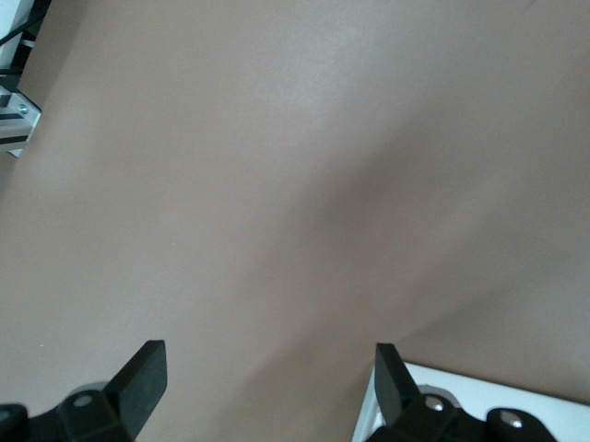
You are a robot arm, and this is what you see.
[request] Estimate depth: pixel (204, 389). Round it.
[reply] 57 cm
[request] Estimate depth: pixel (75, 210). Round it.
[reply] 49 cm
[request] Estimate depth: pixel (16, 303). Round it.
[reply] 56 cm
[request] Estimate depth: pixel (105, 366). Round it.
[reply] 58 cm
